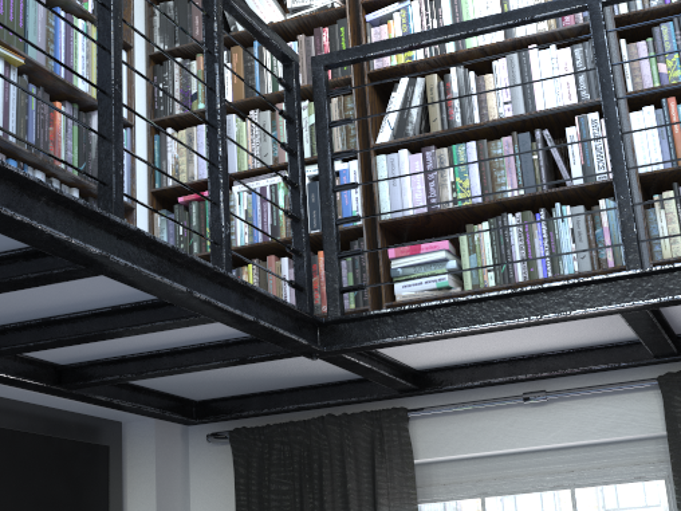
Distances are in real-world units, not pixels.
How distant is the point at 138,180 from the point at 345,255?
4.33ft

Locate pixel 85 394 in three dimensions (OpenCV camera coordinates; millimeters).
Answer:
(-804, 437, 3774)

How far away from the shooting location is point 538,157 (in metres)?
4.00

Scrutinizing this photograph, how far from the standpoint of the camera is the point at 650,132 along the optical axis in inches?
153

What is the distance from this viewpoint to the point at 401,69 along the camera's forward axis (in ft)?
14.0

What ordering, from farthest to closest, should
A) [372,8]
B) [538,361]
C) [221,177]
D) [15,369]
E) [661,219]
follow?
1. [372,8]
2. [538,361]
3. [661,219]
4. [15,369]
5. [221,177]

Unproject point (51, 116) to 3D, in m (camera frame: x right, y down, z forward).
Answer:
(-0.86, -0.41, 3.52)

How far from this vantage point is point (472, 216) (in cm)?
414

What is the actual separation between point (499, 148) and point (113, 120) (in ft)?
6.16

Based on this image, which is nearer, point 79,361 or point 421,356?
point 79,361

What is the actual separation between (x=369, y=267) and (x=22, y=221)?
213 centimetres

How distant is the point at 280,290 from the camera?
4.24 m

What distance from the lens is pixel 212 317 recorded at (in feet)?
9.47

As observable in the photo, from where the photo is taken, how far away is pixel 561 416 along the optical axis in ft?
13.2

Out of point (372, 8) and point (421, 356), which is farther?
point (372, 8)

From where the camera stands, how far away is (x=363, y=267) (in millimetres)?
4136

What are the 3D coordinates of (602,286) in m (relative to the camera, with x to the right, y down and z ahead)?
(0.70, 0.08, 3.15)

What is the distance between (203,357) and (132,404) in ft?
1.97

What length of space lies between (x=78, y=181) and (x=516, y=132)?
1.55m

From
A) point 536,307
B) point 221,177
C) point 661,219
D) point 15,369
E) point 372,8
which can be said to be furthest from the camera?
point 372,8

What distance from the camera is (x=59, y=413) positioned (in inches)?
156

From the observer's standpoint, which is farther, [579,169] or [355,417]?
[355,417]

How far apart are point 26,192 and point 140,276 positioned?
0.40 meters
